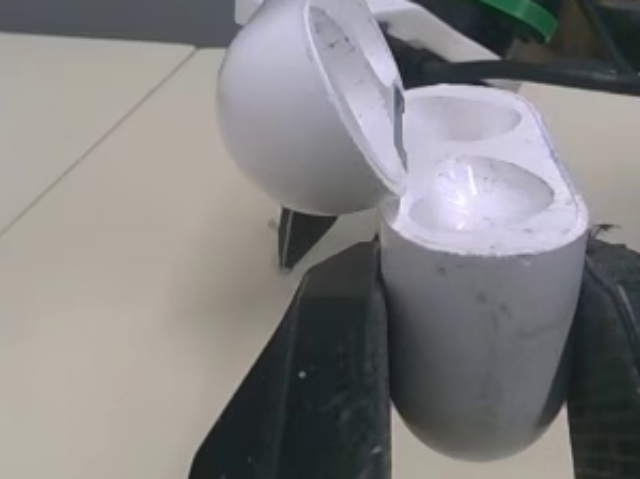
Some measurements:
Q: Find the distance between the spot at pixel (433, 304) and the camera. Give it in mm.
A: 78 millimetres from the camera.
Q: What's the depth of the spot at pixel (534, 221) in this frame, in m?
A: It's 0.079 metres away.
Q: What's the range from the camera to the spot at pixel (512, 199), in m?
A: Estimated at 0.083 metres.
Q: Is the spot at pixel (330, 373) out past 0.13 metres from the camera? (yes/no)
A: No.
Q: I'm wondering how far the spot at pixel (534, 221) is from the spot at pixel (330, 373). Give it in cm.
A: About 2.5 centimetres apart.
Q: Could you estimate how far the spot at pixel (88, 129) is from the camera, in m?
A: Looks like 0.528 metres.
